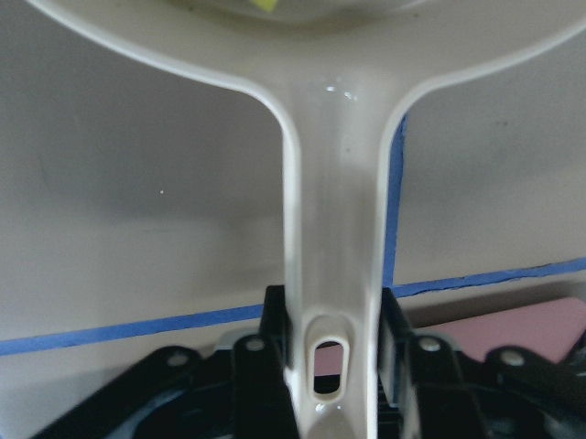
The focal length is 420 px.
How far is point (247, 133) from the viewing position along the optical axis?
0.618 feet

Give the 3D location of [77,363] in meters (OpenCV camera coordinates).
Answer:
(-0.114, 0.075, 0.222)

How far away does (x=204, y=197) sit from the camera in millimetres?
197

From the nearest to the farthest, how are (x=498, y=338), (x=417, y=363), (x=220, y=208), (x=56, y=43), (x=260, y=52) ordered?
(x=417, y=363) → (x=260, y=52) → (x=56, y=43) → (x=220, y=208) → (x=498, y=338)

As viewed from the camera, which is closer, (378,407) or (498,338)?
(378,407)

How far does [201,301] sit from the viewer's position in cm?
22.0

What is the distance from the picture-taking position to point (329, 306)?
0.150 m

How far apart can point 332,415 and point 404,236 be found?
0.106m

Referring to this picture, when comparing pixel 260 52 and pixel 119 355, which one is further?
pixel 119 355

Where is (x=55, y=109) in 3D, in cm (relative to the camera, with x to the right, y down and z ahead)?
(-9.6, -4.5, 17.0)

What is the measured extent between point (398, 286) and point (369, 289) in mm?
104

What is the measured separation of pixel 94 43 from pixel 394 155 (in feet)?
0.446

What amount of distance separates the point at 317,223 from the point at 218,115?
7.2 cm

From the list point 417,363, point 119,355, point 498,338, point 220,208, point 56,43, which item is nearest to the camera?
point 417,363

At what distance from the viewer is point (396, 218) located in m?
0.218

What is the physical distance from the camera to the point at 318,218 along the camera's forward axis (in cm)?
14.7

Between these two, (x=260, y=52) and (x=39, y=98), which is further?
(x=39, y=98)

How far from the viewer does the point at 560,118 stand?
21.3 cm

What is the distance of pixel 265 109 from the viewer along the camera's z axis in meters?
0.186

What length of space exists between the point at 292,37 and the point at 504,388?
4.95 inches

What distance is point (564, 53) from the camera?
199 millimetres

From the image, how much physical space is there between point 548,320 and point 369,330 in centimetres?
18.8

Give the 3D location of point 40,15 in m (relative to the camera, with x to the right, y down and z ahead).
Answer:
(-0.094, -0.076, 0.156)
